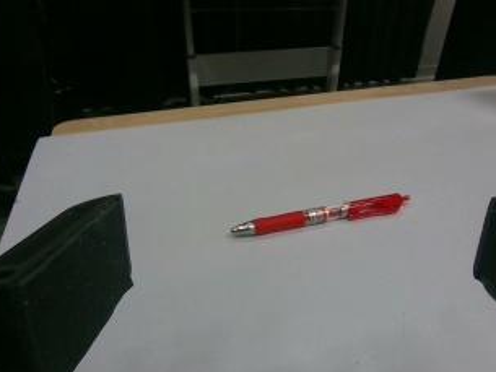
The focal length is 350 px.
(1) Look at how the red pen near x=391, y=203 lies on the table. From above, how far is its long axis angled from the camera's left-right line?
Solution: About 13 deg.
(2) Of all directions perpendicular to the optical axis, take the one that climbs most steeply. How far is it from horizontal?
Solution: About 57 deg.
